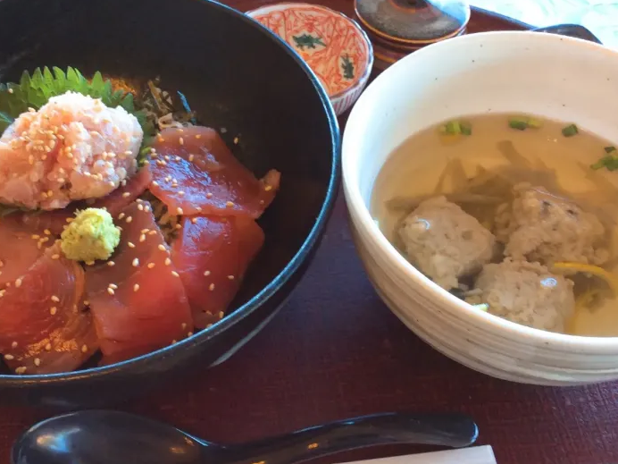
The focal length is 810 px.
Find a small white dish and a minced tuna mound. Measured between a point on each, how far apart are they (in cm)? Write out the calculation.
Small white dish: at (324, 46), depth ≈ 41.3 cm
Minced tuna mound: at (61, 155), depth ≈ 31.8 cm
Offset across the image ≈ 12.9 cm
Depth offset = 41.3 - 31.8 = 9.5 cm
Distance = sqrt(offset across the image^2 + depth offset^2) = sqrt(12.9^2 + 9.5^2) = 16.0 cm
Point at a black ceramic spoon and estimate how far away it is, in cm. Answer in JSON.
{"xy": [184, 460], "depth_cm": 26.2}
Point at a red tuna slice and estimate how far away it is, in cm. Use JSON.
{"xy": [137, 291], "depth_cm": 29.8}
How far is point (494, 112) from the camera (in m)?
0.32
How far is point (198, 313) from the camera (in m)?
0.31
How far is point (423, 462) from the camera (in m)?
0.27
